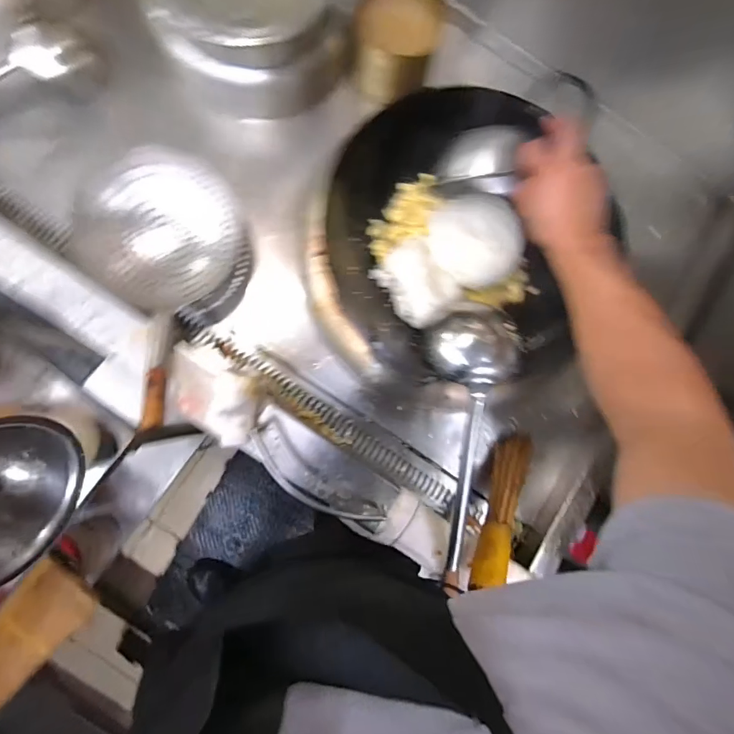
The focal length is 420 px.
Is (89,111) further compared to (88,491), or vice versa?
(89,111)

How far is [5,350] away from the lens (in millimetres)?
673

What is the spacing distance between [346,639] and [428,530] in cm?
47.2

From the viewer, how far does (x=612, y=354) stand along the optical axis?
0.424 meters

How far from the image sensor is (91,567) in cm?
108.6

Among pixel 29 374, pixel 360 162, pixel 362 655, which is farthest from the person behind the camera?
pixel 29 374

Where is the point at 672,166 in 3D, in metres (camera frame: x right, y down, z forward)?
(0.750, -0.494, 1.036)

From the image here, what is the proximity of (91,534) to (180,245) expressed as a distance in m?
0.840

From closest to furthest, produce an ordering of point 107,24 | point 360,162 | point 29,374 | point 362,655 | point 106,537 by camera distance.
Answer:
point 362,655
point 360,162
point 29,374
point 107,24
point 106,537

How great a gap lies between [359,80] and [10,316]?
0.737 metres

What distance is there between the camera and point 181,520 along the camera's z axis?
137.7 cm

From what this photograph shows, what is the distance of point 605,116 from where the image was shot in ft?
2.482

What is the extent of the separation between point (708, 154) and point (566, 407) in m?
0.712

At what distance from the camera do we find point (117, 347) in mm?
677

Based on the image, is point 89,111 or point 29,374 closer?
point 29,374

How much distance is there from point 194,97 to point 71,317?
49.5cm

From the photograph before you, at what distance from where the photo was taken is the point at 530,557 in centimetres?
74.8

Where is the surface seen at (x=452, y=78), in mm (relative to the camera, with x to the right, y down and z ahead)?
(165, -559, 816)

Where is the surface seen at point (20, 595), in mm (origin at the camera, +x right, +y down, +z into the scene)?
(-714, 473, 871)

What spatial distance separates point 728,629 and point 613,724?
0.068 m

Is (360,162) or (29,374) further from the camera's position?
(29,374)

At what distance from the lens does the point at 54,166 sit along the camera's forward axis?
32.19 inches

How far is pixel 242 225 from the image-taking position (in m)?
0.742
